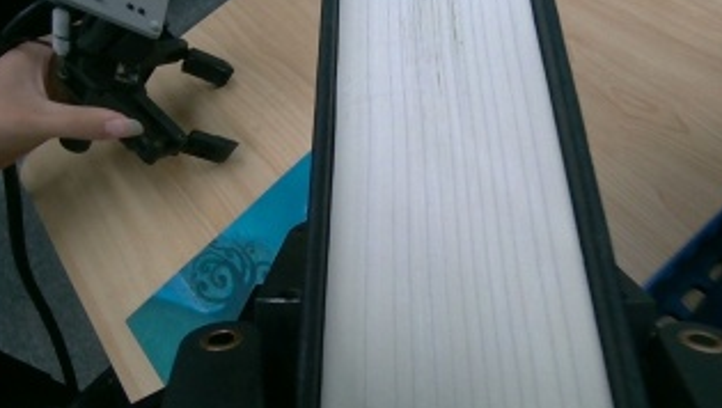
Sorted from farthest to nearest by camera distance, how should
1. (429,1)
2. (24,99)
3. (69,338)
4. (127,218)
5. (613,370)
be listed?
(69,338) > (127,218) > (24,99) > (429,1) > (613,370)

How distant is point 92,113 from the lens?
1.174ft

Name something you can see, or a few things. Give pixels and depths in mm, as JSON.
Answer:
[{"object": "teal book", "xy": [228, 269], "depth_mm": 332}]

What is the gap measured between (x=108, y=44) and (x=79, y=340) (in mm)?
968

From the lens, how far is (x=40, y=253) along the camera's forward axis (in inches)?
49.48

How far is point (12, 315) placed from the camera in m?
1.195

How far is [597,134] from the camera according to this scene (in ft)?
1.137

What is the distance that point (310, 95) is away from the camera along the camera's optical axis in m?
0.436

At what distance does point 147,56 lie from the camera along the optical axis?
38.8 cm

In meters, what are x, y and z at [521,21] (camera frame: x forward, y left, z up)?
(0.093, -0.030, 0.034)

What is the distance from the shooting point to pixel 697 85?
34.2 centimetres

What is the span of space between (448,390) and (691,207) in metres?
0.316

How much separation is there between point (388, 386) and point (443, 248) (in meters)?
0.021

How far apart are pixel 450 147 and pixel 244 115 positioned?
388mm

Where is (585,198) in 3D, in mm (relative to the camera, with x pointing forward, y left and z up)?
(74, -34, 1)

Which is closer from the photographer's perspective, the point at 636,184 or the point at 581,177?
the point at 581,177

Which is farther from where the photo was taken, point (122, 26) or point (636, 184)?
point (122, 26)

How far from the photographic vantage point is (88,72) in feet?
1.171
